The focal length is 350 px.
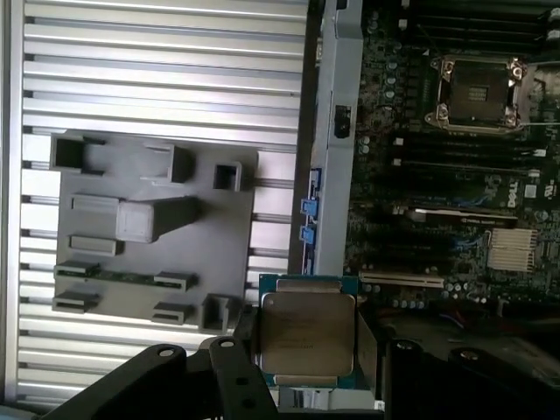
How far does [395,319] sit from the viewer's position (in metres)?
0.362

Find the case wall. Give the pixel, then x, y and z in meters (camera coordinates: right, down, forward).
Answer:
[332, 157], at (0.032, -0.035, 0.213)

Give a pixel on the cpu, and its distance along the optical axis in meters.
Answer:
(306,333), 0.157 meters

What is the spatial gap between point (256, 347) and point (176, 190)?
270 mm

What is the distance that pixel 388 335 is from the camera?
127mm

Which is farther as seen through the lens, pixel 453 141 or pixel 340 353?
pixel 453 141

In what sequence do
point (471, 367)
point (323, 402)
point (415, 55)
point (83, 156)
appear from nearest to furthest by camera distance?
1. point (471, 367)
2. point (323, 402)
3. point (415, 55)
4. point (83, 156)

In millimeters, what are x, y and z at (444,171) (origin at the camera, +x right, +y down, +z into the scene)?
(172, -44, 360)

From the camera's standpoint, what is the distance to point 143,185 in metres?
0.383

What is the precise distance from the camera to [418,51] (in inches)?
13.84

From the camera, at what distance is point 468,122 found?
0.355 meters

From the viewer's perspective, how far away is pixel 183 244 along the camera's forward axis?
388 millimetres

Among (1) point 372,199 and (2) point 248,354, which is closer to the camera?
(2) point 248,354

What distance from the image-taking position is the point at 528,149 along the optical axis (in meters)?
0.351

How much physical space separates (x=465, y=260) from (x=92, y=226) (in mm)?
413

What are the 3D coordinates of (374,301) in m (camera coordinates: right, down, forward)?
(0.101, 0.094, 0.371)

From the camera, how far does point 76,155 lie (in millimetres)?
377

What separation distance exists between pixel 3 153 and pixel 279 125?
31.8cm

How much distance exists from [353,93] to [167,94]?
0.247 metres
